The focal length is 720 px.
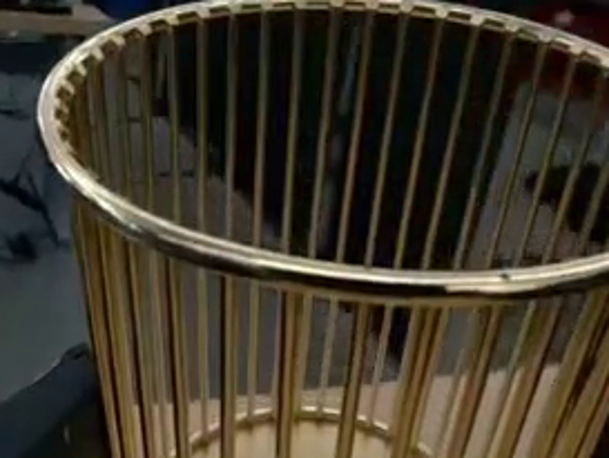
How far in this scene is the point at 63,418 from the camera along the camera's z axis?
78mm

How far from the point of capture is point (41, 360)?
181.3cm

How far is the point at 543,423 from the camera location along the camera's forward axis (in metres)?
0.08

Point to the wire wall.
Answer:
[137, 452]

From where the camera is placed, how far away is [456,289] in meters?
0.07

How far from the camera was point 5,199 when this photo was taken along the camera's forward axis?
101.08 inches

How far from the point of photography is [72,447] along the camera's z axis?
0.261 feet

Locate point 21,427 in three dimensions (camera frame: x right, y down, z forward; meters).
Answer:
(-0.030, 0.021, 0.075)

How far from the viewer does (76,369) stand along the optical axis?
0.09 meters

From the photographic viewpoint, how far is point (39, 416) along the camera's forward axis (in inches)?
3.07
